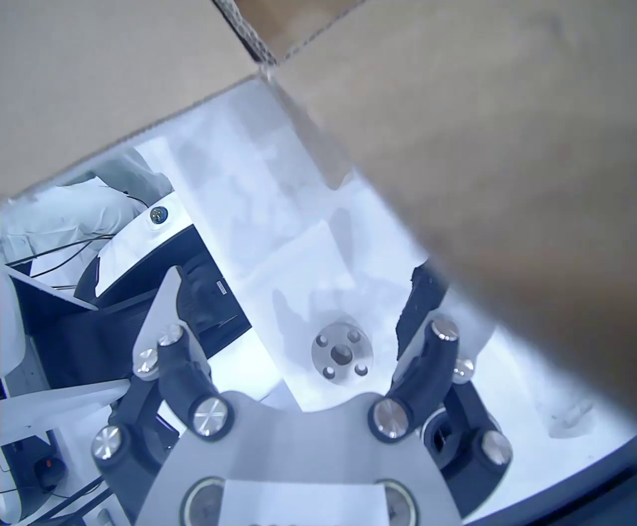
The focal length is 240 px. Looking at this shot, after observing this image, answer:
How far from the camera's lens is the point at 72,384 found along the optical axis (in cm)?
43.1

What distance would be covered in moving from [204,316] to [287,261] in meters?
0.475

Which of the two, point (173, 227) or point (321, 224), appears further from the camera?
point (173, 227)

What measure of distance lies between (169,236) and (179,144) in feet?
1.101

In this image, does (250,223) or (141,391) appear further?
(250,223)

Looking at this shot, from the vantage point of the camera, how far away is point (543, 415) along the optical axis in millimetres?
181

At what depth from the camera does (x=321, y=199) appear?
0.815 feet

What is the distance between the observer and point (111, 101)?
0.086 meters

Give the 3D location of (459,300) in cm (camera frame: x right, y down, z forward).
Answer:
(5.4, 1.6, 8.1)

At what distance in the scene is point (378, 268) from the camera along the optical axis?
230 millimetres

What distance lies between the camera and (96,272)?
0.643 m

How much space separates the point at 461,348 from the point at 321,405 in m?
0.210

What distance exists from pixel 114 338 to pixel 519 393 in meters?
0.718

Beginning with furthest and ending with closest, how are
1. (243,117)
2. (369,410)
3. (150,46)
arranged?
(243,117) > (150,46) > (369,410)

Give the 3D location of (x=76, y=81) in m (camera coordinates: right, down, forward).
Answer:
(-0.096, -0.072, 0.088)

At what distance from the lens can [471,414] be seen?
0.223 ft

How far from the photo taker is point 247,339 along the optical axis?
20.44 inches

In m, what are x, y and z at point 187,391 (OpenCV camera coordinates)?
(-0.034, 0.039, 0.066)

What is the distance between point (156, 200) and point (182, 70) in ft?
3.024

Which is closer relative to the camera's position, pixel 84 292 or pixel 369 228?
pixel 369 228

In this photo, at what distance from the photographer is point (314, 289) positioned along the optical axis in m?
0.248

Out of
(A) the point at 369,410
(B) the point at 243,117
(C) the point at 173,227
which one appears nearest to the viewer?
(A) the point at 369,410

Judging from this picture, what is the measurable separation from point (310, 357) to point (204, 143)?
0.284 meters
